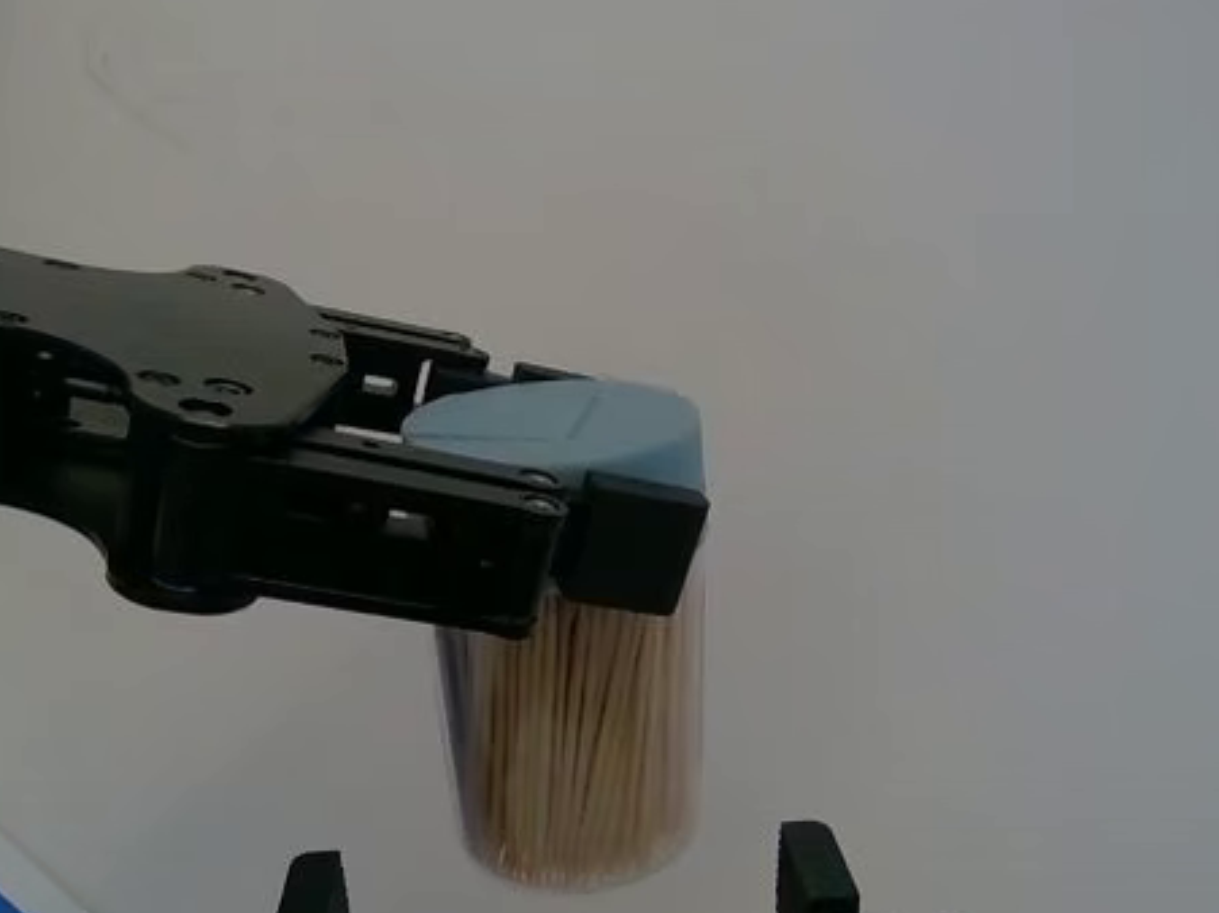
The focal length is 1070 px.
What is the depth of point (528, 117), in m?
0.507
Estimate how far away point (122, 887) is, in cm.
55.3
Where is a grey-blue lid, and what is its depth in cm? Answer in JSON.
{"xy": [571, 428], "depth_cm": 16.3}
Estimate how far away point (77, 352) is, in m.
0.133
